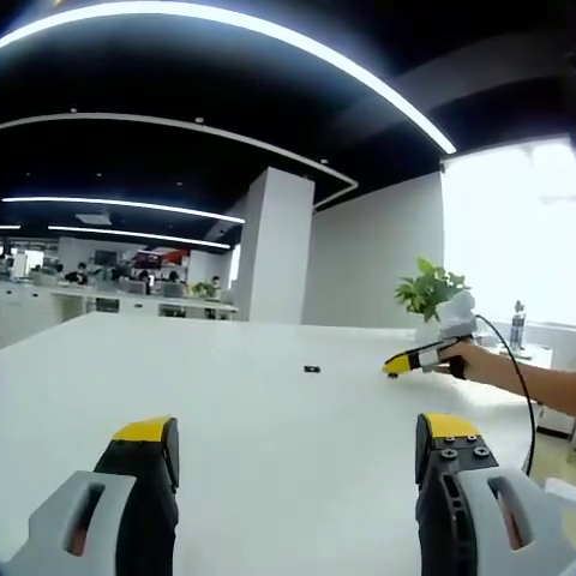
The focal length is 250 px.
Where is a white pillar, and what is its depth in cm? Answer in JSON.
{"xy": [280, 198], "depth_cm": 300.6}
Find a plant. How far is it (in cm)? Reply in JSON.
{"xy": [431, 288], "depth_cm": 96.7}
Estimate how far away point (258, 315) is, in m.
3.052
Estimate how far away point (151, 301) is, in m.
2.191
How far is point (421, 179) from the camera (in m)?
2.414
